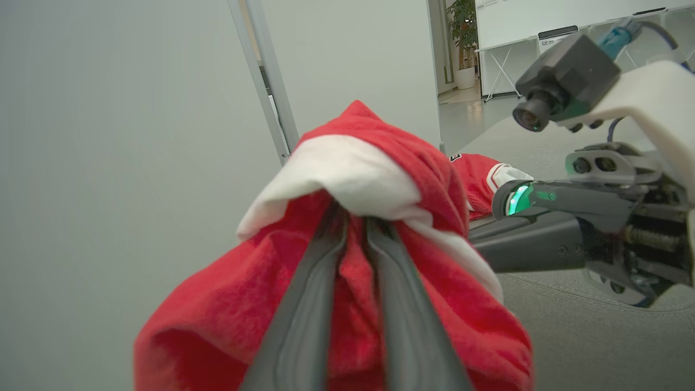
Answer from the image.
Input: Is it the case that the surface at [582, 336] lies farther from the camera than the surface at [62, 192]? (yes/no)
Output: no
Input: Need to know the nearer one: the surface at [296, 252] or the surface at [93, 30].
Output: the surface at [296, 252]
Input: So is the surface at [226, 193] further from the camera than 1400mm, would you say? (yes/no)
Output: no
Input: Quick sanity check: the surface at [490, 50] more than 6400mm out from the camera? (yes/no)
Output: no
